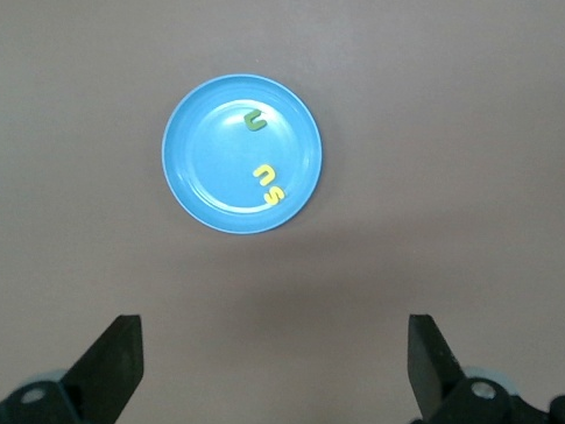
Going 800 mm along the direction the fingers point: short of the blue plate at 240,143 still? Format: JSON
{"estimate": false}

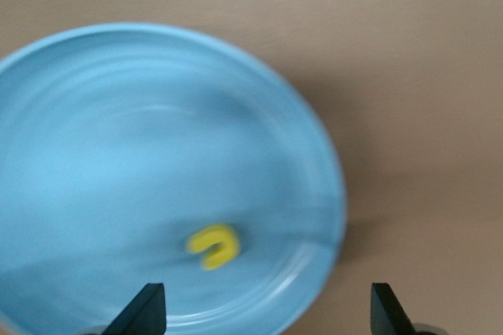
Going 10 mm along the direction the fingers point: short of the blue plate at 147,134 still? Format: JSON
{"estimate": true}

